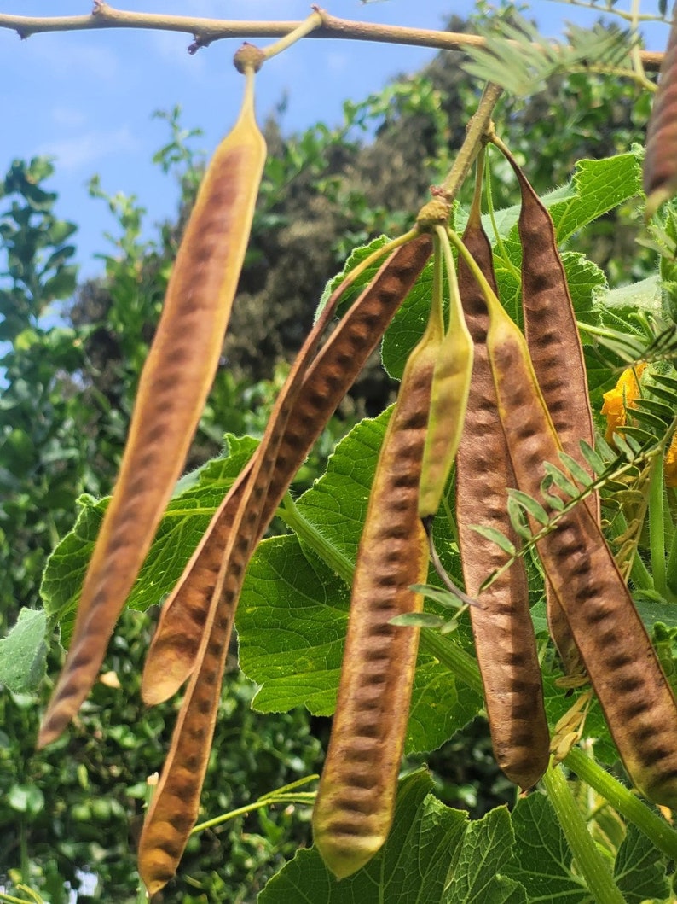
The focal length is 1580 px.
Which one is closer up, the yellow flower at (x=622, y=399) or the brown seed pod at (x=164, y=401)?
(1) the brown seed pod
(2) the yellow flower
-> 1
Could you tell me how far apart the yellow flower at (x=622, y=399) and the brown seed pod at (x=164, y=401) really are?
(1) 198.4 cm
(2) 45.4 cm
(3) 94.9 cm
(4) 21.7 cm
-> 4
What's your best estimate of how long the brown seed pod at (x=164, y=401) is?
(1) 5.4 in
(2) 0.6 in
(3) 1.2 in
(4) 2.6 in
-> 1
